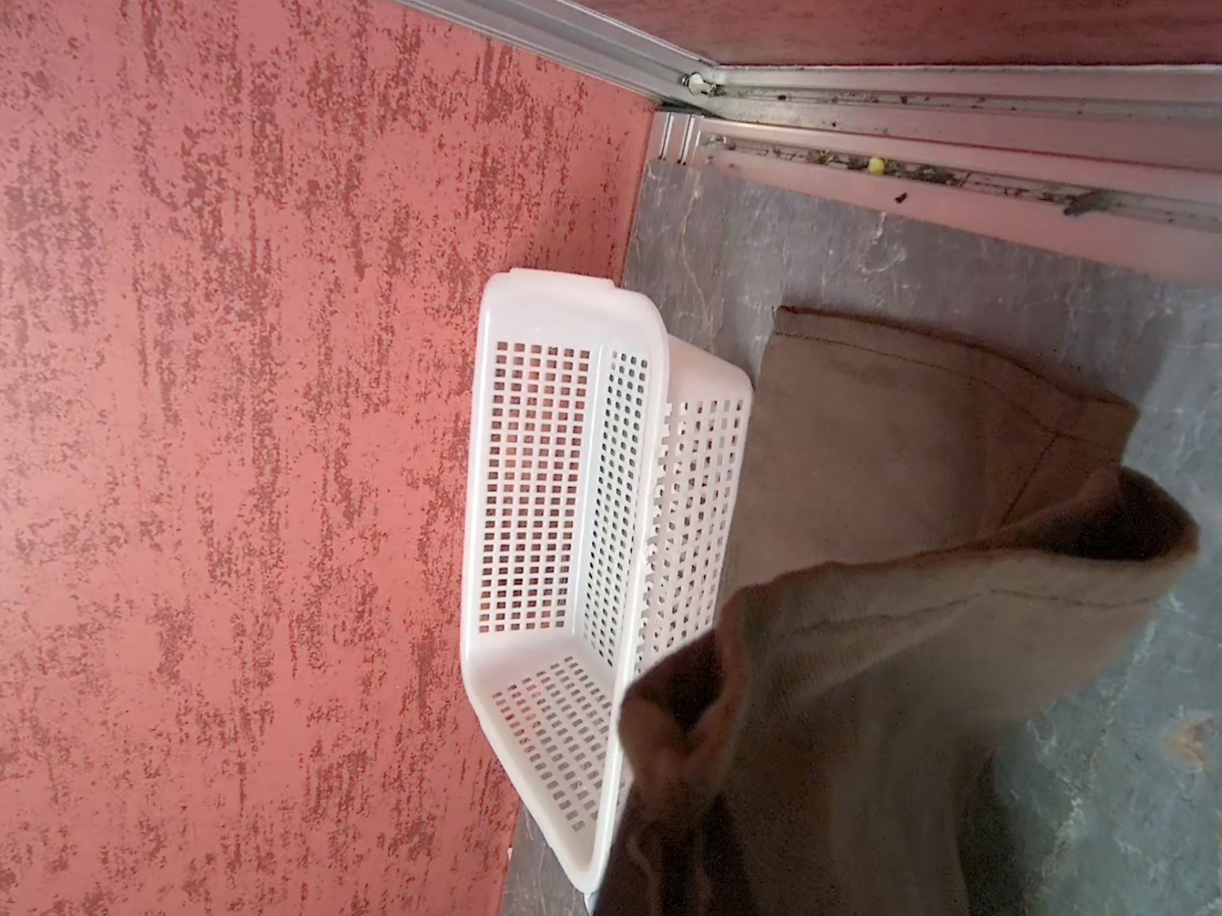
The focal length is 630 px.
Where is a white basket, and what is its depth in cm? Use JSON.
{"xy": [609, 426], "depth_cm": 54.6}
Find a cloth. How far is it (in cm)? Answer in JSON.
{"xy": [988, 492], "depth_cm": 28.1}
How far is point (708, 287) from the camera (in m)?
0.444
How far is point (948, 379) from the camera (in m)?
0.296
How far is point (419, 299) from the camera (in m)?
0.486
